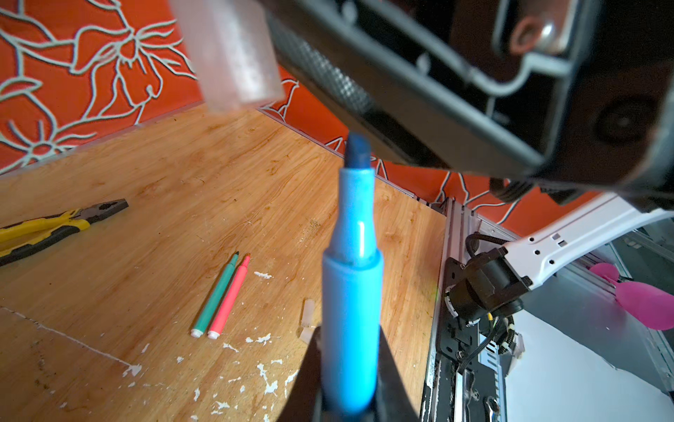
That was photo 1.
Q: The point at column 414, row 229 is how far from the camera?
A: 0.56 meters
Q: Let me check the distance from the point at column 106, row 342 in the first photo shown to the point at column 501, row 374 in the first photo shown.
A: 0.57 meters
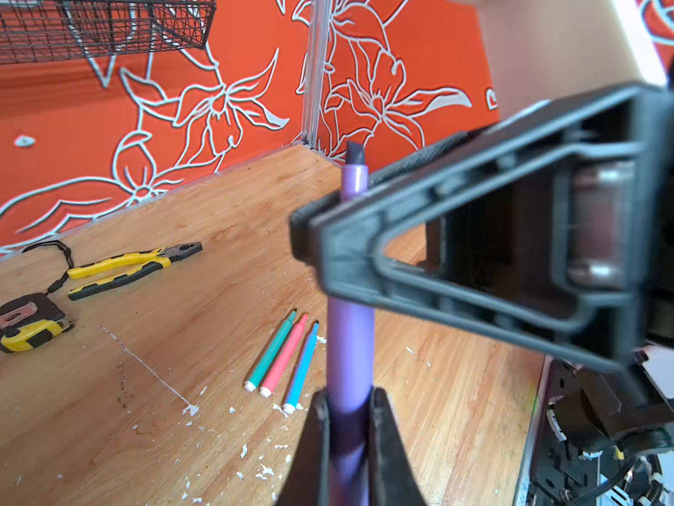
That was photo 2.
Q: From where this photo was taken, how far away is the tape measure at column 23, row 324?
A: 0.35 meters
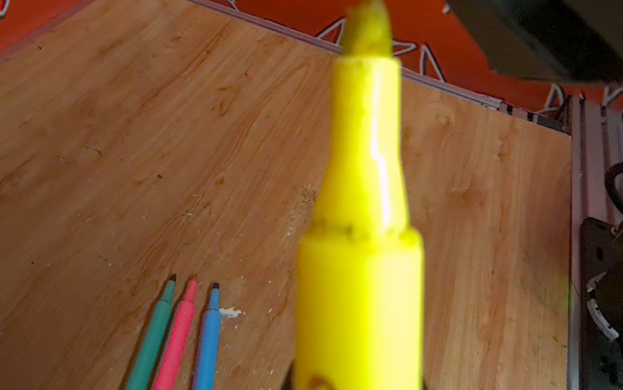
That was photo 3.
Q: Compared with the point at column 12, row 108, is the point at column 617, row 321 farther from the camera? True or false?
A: False
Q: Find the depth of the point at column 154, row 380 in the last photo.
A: 0.38 meters
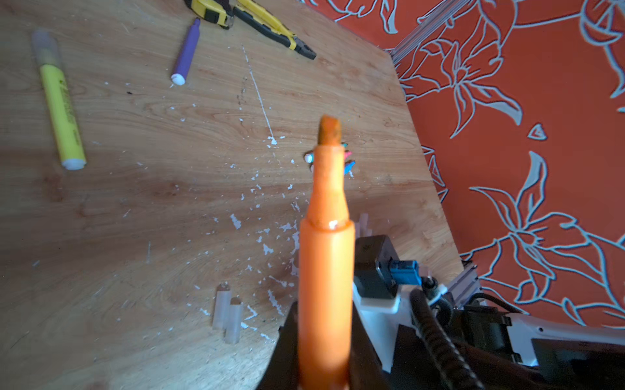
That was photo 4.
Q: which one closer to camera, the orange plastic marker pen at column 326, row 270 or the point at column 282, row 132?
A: The orange plastic marker pen at column 326, row 270
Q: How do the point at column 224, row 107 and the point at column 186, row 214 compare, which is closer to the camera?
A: The point at column 186, row 214
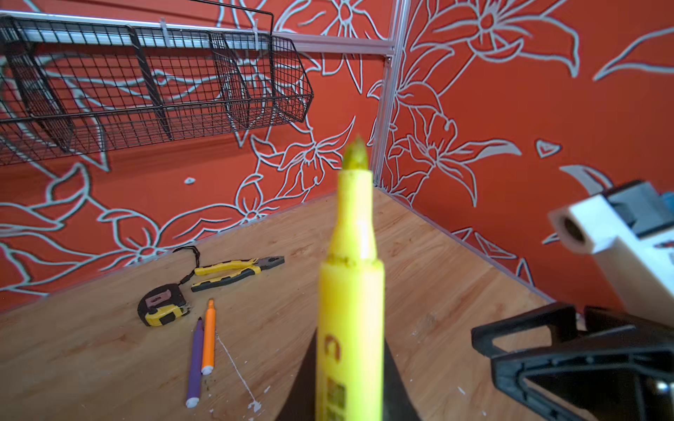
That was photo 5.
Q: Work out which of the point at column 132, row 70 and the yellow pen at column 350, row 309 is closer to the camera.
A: The yellow pen at column 350, row 309
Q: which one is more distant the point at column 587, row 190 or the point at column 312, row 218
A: The point at column 312, row 218
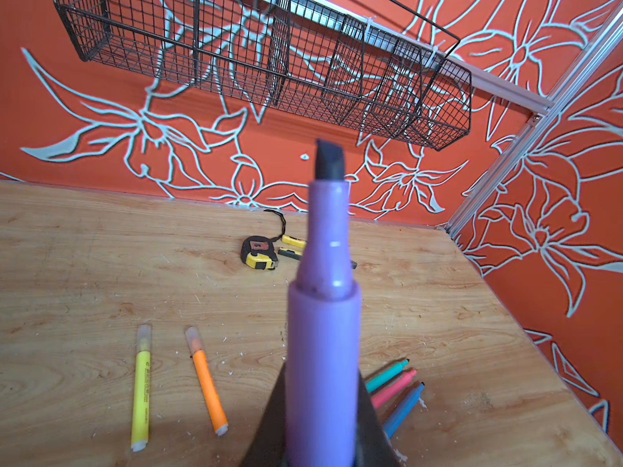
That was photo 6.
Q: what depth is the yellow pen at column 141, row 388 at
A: 0.32 meters
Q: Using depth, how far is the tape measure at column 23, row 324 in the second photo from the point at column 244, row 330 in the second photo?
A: 0.25 meters
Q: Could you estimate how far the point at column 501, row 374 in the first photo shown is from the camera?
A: 0.40 meters
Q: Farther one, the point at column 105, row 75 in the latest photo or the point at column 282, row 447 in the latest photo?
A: The point at column 105, row 75 in the latest photo
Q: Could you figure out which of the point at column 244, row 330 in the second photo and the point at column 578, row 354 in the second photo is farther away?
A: The point at column 244, row 330 in the second photo
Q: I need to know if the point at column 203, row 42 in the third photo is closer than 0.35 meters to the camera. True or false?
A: False
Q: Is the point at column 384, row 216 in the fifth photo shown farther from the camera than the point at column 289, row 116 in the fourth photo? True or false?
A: True
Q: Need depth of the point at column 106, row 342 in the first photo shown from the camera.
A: 0.28 meters
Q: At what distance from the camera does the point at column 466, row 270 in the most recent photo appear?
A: 0.73 meters
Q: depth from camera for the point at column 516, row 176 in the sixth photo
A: 0.73 meters
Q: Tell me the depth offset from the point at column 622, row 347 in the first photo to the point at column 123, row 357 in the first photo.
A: -0.23 meters
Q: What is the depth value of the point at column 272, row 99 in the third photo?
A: 0.58 meters
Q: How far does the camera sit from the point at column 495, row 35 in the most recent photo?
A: 0.51 meters
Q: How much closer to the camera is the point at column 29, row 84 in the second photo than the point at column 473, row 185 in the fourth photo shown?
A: 0.30 meters
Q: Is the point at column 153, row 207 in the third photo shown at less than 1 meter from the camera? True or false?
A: True
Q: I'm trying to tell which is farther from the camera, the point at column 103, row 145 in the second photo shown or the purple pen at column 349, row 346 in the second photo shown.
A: The point at column 103, row 145 in the second photo shown
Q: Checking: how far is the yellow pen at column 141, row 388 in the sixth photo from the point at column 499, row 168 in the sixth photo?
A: 0.94 meters
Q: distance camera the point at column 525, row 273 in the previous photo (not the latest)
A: 0.59 meters
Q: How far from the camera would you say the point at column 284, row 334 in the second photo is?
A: 0.41 meters
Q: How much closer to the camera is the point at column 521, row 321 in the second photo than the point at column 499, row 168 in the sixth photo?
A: 0.68 meters
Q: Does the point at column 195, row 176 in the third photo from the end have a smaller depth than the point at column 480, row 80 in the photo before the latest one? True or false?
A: True
